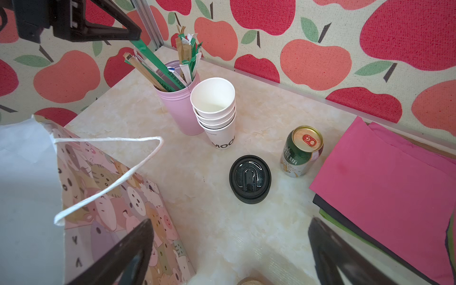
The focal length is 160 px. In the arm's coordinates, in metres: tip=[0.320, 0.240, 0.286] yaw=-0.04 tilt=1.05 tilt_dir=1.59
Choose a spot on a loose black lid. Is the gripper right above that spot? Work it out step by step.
Loose black lid: pixel (250, 179)
Where the gripper would land: (242, 241)
Gap right in the picture ≈ 0.022 m
Gap up in the picture ≈ 0.099 m
Picture right, in the arm's axes = (cos(yaw), sin(yaw)) = (cos(-0.04), sin(-0.04)) = (0.999, -0.040)
Picture up, in the arm's axes = (-sin(yaw), cos(yaw)) = (0.040, 0.999)
Move = gap right * picture right + gap up * picture up = 0.022 * (0.999, -0.040) + 0.099 * (0.040, 0.999) = (0.026, 0.098) m
Target = tip + move = (0.320, 0.240) + (0.026, 0.098) = (0.346, 0.338) m
Length of the move = sqrt(0.026^2 + 0.098^2) = 0.101 m
Lined up (within 0.02 m)? 0.101 >= 0.02, so no
